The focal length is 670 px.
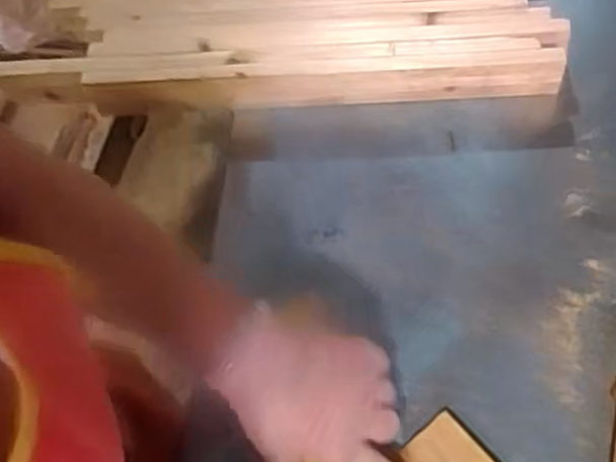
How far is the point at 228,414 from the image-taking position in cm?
63.8

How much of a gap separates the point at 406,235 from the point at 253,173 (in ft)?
0.587

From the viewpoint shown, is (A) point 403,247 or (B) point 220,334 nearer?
(B) point 220,334

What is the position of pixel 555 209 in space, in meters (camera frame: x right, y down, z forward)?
(0.251, -0.021, 0.653)

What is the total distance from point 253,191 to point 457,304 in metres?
0.246

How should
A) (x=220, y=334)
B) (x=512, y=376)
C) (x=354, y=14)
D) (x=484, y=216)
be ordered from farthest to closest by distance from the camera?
1. (x=354, y=14)
2. (x=484, y=216)
3. (x=512, y=376)
4. (x=220, y=334)

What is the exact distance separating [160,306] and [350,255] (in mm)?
240

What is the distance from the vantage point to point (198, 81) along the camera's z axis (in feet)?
2.407

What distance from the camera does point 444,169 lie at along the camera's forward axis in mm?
696

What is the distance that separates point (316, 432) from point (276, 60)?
39.3 centimetres

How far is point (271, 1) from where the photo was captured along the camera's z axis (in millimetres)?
758

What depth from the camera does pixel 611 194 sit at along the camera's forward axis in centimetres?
65.4

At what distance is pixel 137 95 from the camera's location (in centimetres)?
75.8

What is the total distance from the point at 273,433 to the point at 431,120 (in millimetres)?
375

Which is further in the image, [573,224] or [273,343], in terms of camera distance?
[573,224]

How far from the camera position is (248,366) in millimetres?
503

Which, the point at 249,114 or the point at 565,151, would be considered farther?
the point at 249,114

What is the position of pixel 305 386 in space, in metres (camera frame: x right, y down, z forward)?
(0.000, 0.112, 0.506)

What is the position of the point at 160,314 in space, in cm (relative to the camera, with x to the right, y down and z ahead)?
(-10.0, 5.7, 49.0)

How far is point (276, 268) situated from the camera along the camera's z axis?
685 millimetres

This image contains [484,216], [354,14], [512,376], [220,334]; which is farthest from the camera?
[354,14]

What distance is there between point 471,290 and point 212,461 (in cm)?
27.8

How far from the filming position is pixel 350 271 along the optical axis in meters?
0.670
